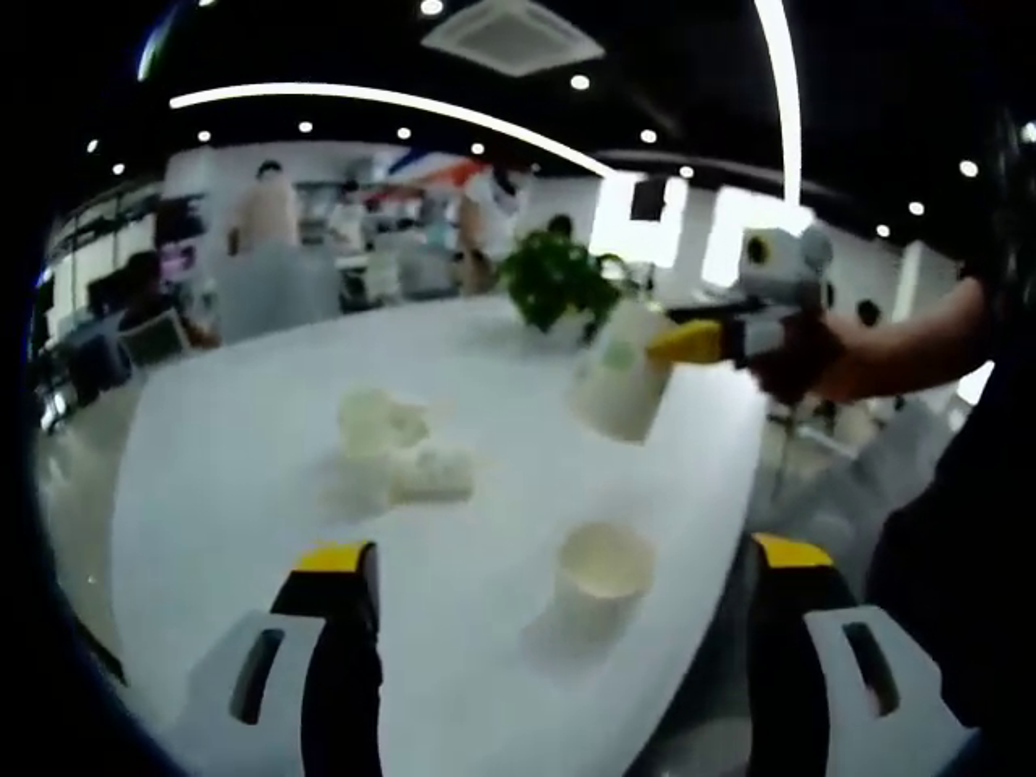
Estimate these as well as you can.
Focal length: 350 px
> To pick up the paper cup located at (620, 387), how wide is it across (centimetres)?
Approx. 5.7 cm
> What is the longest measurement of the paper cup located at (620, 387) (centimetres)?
Approx. 8.5 cm
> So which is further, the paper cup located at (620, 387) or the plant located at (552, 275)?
The plant
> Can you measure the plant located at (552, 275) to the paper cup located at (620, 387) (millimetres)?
Approx. 607 mm
